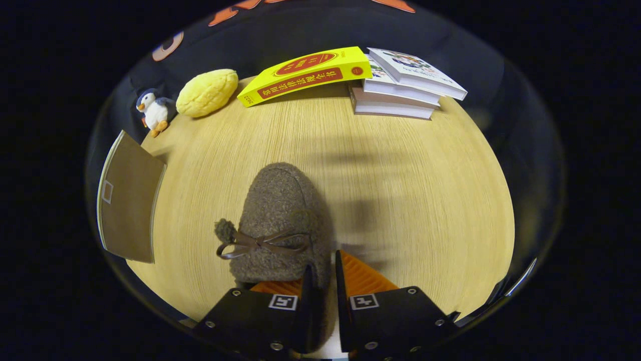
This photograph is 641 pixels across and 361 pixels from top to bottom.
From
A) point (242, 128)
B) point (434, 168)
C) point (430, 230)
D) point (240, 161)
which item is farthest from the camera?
point (242, 128)

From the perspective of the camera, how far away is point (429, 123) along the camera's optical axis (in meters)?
0.24

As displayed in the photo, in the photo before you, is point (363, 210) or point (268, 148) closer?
point (363, 210)

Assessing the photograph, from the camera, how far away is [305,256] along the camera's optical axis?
11.1 centimetres

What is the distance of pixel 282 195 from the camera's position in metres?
0.13

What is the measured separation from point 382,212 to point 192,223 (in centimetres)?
27.9

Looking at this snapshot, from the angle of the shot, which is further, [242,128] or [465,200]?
[242,128]

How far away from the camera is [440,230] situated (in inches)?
6.46

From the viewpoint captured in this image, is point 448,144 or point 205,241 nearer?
point 205,241

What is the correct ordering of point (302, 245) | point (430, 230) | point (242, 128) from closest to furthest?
1. point (302, 245)
2. point (430, 230)
3. point (242, 128)

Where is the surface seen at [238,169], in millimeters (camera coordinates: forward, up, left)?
(220, 31, 131)

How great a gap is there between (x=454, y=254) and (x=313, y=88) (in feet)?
1.38

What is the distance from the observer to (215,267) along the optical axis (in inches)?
6.40

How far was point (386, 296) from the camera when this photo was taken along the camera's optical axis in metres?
0.06

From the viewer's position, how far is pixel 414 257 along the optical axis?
0.510 ft

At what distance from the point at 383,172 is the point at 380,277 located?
0.15 m

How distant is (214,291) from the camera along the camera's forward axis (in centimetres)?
14.6

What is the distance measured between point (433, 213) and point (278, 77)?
0.35 m

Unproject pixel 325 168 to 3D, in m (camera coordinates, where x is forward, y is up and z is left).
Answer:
(0.209, 0.027, 0.001)

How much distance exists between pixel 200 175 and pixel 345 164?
0.24 m

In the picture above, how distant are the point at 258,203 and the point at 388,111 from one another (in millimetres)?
259

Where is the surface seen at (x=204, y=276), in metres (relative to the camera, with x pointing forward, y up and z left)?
(0.155, -0.150, 0.180)

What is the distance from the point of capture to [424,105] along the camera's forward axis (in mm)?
219
